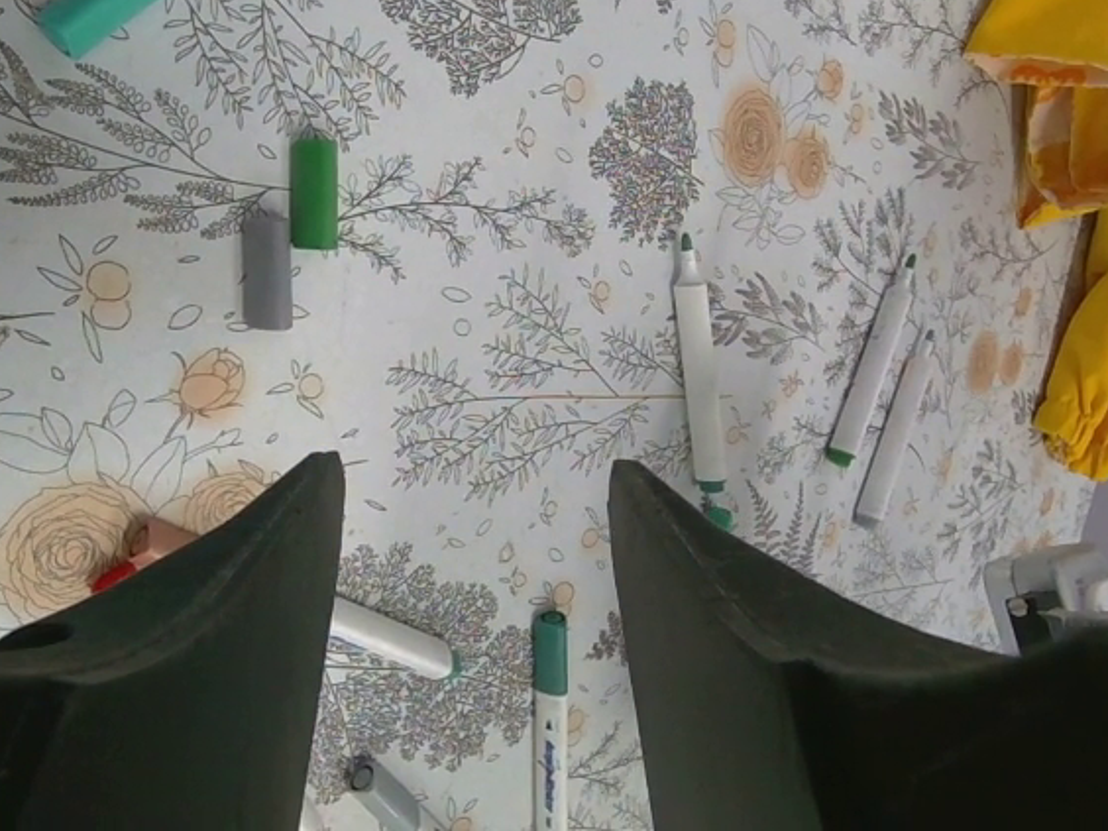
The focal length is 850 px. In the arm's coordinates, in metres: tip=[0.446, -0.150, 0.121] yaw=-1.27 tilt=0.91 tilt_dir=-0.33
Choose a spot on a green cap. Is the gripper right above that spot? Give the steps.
Green cap: pixel (549, 623)
Where the gripper would land: (245, 376)
Offset right in the image ≈ 0.110 m
Offset up in the image ≈ -0.106 m
Image right, in the arm's axes = (cos(yaw), sin(yaw)) = (cos(-1.27), sin(-1.27)) = (0.296, -0.955)
Image up, in the arm's axes = (-sin(yaw), cos(yaw)) = (0.955, 0.296)
Move = offset right × image right + offset up × image up = 0.110 × (0.296, -0.955) + (-0.106) × (0.955, 0.296) = (-0.069, -0.136) m
Goal = tip + move = (0.446, -0.150) + (-0.069, -0.136) = (0.377, -0.286) m
Length of the move = √((-0.069)² + (-0.136)²) = 0.153 m
Lined up (within 0.02 m)? 0.153 ≥ 0.02, so no
